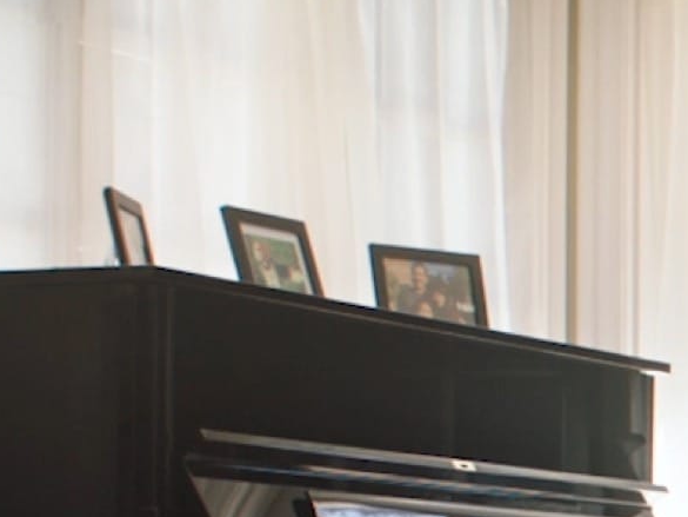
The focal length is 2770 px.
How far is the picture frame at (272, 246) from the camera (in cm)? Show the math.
Opposite edges: (221, 208), (323, 296)
Physical span ≈ 21.7 cm
Span in the image = √((323 - 221)² + (296 - 208)²) = 135 px
Depth = focal length × physical span / span in the image = 2770 × 21.7 / 135 = 445.3 cm
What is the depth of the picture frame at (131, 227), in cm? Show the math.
Opposite edges: (115, 188), (133, 267)
Physical span ≈ 11.8 cm
Span in the image = √((133 - 115)² + (267 - 188)²) = 81 px
Depth = focal length × physical span / span in the image = 2770 × 11.8 / 81 = 403.5 cm
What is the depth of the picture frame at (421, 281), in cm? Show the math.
Opposite edges: (372, 280), (486, 292)
Physical span ≈ 20.4 cm
Span in the image = √((486 - 372)² + (292 - 280)²) = 115 px
Depth = focal length × physical span / span in the image = 2770 × 20.4 / 115 = 491.4 cm
